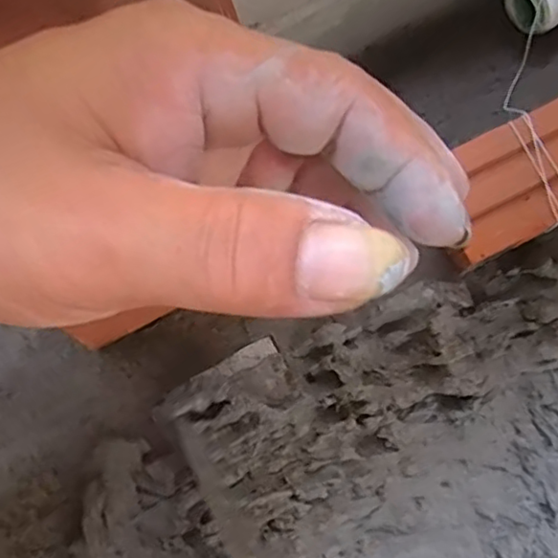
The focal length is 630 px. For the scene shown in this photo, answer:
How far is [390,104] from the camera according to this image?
14.5cm

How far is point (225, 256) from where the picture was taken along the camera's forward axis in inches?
4.72

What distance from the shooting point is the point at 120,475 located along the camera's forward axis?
51.7 centimetres

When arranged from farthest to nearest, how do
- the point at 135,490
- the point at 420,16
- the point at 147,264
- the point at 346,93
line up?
the point at 420,16, the point at 135,490, the point at 346,93, the point at 147,264

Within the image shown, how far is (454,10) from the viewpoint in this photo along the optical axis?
0.576 meters

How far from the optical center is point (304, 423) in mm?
524

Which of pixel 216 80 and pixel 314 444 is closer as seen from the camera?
pixel 216 80

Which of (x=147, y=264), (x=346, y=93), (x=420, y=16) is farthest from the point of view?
(x=420, y=16)

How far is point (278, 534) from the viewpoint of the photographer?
0.504m

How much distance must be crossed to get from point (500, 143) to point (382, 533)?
0.335 meters

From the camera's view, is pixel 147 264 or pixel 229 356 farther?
pixel 229 356

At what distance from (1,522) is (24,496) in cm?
2.7

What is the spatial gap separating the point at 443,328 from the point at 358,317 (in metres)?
0.072

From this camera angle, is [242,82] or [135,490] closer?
[242,82]

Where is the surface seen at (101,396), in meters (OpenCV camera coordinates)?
(-0.148, 0.099, 0.540)

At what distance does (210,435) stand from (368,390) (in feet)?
0.447

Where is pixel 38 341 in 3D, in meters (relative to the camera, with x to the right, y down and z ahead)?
(-0.201, 0.052, 0.543)

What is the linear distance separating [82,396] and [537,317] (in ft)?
1.281

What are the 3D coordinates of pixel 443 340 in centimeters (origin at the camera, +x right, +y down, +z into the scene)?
(13.6, 5.1, 51.2)

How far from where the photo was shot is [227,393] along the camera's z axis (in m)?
0.516

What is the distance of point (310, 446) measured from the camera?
1.704ft

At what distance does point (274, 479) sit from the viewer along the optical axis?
0.516m

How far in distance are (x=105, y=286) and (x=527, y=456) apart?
18.86 inches
